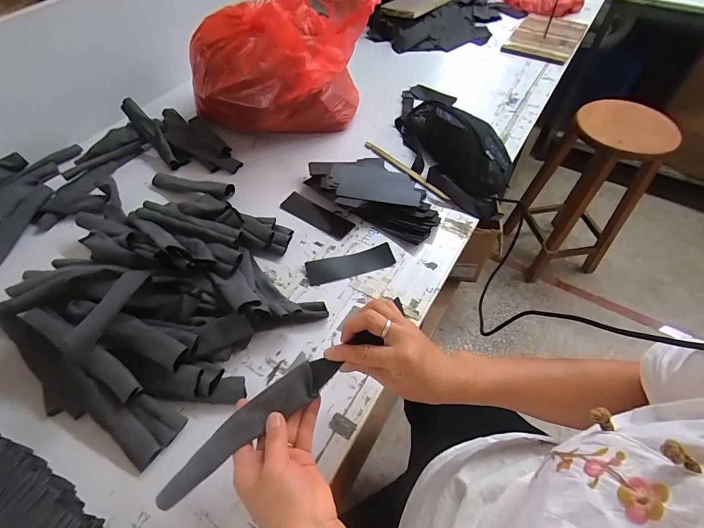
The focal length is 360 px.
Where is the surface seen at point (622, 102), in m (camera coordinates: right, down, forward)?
(0.864, -0.516, 1.158)

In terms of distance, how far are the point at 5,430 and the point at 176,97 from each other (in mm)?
1109

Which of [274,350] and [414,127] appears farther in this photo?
[414,127]

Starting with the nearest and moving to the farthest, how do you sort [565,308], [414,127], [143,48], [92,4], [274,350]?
[274,350]
[414,127]
[92,4]
[143,48]
[565,308]

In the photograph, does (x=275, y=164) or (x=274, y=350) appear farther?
(x=275, y=164)

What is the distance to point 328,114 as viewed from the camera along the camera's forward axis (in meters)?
0.792

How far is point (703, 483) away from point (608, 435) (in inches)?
2.29

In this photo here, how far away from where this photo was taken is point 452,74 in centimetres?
106.8

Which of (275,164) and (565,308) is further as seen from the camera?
(565,308)

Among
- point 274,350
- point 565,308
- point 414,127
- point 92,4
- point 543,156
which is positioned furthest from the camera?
point 543,156

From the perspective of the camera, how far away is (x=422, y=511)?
39.3cm

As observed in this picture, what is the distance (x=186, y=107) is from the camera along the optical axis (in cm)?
128.6

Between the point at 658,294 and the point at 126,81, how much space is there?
2.154 m

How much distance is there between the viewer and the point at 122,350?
1.612 feet

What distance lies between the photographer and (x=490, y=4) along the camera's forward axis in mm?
1318

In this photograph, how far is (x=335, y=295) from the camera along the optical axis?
1.941ft

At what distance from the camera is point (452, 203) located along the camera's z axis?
70.4 centimetres

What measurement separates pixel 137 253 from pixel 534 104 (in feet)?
3.174

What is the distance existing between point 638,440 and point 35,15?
1.407 m

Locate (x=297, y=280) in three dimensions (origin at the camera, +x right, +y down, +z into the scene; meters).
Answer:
(-0.091, 0.028, 0.606)

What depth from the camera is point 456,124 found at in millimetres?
757

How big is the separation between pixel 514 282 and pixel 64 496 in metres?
1.529

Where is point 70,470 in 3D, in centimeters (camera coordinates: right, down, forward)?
(-34.4, 25.3, 44.3)
